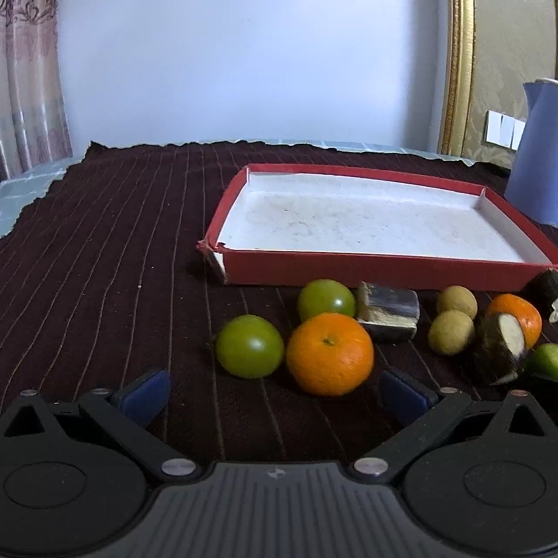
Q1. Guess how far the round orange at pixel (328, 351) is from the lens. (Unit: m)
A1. Roughly 0.15 m from the viewpoint.

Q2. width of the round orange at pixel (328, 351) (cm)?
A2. It measures about 4 cm.

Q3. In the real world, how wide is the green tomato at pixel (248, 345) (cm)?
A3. Roughly 3 cm.

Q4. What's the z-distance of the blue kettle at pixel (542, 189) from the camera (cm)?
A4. It's roughly 35 cm from the lens.

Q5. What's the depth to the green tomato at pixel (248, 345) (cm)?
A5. Somewhere near 16 cm.

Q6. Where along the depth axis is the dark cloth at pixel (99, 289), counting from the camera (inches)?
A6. Estimated at 9 in.

